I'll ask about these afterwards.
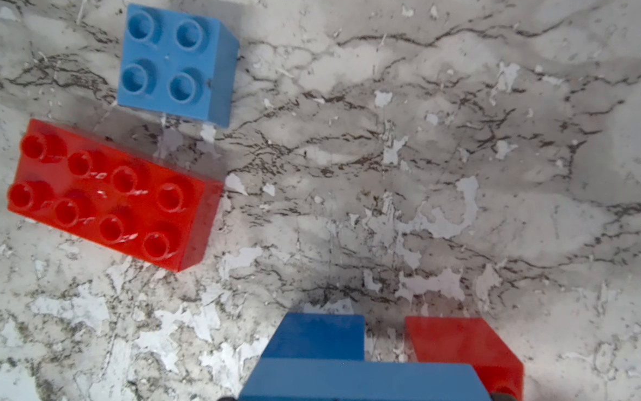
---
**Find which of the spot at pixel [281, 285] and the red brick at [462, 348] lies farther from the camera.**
spot at pixel [281, 285]

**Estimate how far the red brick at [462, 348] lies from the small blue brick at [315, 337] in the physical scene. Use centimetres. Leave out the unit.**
4.9

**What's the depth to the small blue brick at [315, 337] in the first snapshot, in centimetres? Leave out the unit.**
12.3

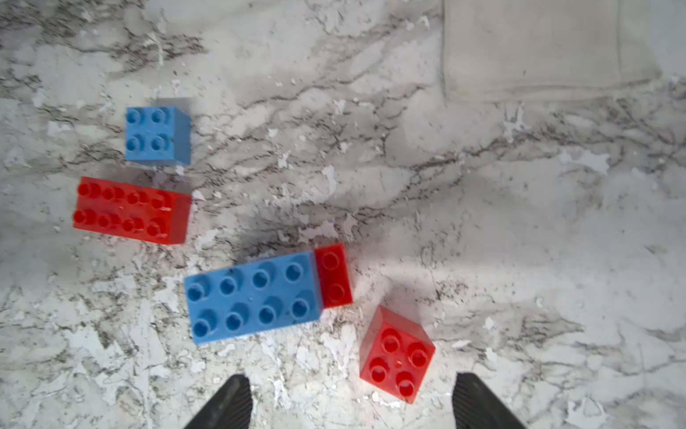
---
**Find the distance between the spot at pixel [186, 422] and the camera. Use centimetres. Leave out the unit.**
19.9

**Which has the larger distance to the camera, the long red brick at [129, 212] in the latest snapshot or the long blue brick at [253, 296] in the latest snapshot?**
long red brick

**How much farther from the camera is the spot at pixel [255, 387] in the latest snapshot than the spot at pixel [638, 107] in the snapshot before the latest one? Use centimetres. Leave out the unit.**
6.8

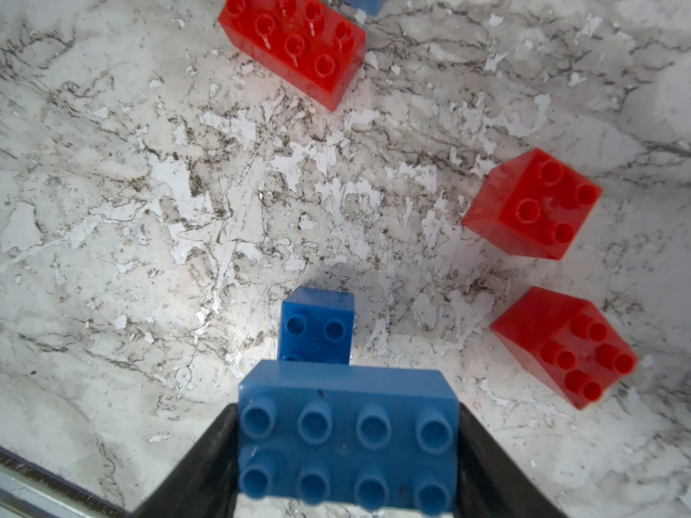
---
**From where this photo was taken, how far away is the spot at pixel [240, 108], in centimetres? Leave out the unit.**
15.5

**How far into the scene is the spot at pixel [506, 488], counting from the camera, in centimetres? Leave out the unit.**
6.3

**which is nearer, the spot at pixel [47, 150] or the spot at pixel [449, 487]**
spot at pixel [449, 487]

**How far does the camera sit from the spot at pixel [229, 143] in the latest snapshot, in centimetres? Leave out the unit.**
15.6

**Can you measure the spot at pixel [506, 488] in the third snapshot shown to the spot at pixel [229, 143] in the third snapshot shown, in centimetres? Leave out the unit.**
17.1

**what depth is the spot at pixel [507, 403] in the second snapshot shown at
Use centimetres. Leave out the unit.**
19.0

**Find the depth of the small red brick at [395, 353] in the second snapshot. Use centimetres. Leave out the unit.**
15.5

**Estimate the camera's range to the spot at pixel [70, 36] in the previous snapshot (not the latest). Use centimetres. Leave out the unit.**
21.9

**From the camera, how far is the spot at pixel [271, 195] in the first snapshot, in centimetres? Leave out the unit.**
14.8

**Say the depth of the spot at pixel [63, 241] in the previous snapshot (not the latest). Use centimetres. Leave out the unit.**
21.1

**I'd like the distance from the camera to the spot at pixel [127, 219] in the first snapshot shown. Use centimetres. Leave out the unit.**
13.3

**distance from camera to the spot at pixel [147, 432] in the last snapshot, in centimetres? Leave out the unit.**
16.7

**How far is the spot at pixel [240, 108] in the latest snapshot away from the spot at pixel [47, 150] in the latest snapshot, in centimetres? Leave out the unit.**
11.2

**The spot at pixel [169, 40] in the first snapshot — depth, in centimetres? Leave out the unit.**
13.0

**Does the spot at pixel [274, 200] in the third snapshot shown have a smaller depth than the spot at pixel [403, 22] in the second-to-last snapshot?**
yes

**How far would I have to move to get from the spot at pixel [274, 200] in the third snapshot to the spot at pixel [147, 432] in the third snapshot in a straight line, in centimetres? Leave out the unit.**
14.7

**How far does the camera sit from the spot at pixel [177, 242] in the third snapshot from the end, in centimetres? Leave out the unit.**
13.3

